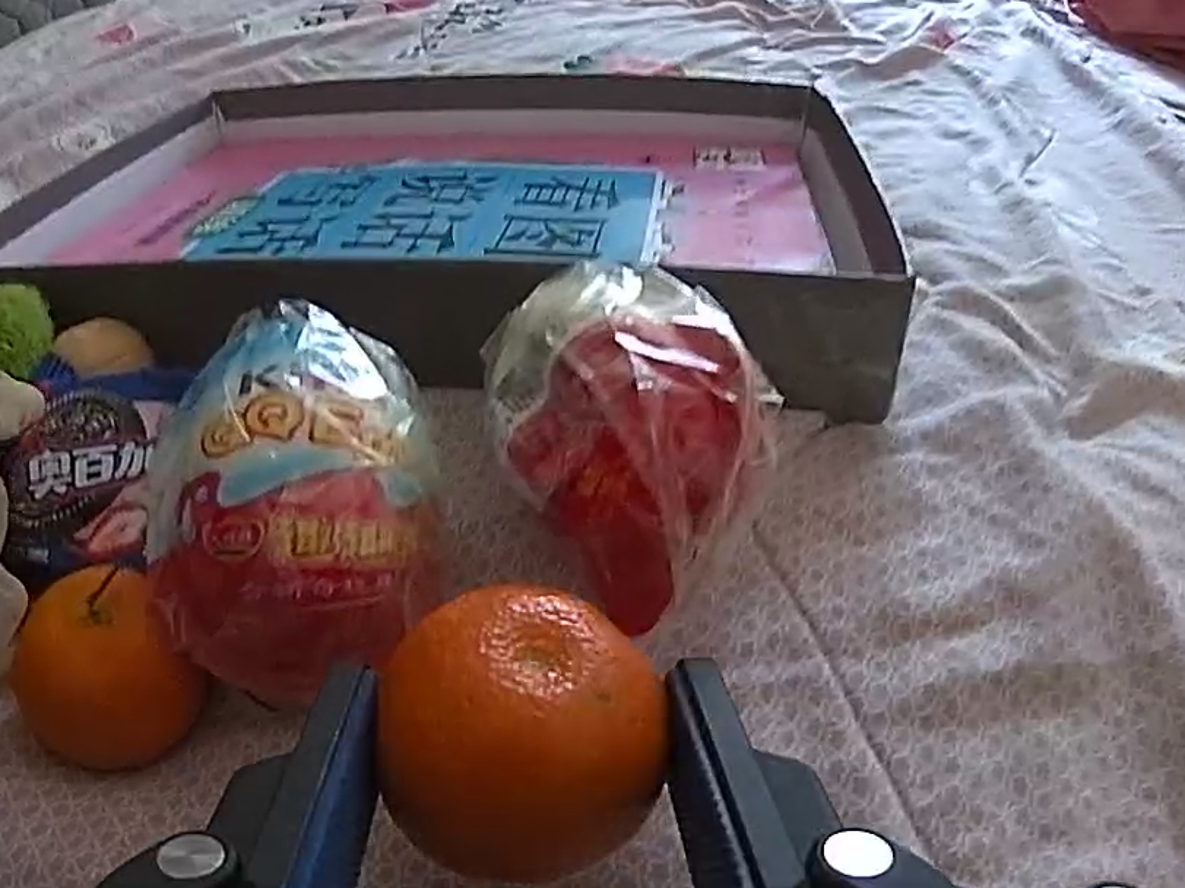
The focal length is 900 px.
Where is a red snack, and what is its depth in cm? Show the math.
Position in the image: (629, 403)
Opposite edges: (532, 500), (748, 355)
Apparent span = √((748 − 532)² + (500 − 355)²) = 260 px
True span ≈ 4.5 cm
Distance = focal length × true span ÷ apparent span = 900 × 4.5 ÷ 260 = 15.6 cm
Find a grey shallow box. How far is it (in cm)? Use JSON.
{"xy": [824, 338], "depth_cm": 20.4}
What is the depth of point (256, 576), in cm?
13.7
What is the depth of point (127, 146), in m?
0.363
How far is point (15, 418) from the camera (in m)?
0.145
